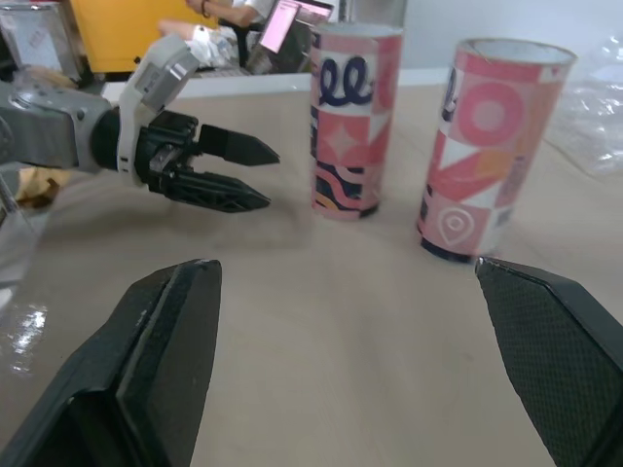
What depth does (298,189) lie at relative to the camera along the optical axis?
0.369 m

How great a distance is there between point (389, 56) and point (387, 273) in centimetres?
15.2

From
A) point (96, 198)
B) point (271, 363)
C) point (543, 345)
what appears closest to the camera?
point (543, 345)

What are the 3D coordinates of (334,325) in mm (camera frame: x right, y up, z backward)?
(13, -56, -238)

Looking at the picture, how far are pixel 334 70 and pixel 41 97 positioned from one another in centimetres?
21.6

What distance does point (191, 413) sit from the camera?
0.071 meters

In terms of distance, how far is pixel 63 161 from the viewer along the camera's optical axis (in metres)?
0.296

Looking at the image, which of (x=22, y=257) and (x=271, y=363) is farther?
(x=22, y=257)

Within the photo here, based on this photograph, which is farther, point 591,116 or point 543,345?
point 591,116

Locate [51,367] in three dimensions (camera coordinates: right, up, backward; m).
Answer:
(-0.147, -0.074, -0.211)

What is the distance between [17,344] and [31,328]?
0.012 m

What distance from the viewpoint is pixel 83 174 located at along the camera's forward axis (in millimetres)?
383

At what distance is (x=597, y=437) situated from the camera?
0.061 m

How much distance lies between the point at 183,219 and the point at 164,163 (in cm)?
5.7

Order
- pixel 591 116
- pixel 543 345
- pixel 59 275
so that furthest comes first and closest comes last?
1. pixel 591 116
2. pixel 59 275
3. pixel 543 345

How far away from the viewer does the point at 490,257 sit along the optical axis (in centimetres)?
29.1

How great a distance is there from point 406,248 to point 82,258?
247 mm

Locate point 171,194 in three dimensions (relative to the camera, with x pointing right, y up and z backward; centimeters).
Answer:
(-10.8, 3.1, -29.0)

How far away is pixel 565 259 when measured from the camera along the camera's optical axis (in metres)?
0.295

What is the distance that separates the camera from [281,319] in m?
0.240

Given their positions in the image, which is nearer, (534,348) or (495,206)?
(534,348)

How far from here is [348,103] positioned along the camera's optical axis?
274 mm

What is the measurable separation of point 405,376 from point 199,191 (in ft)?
0.621
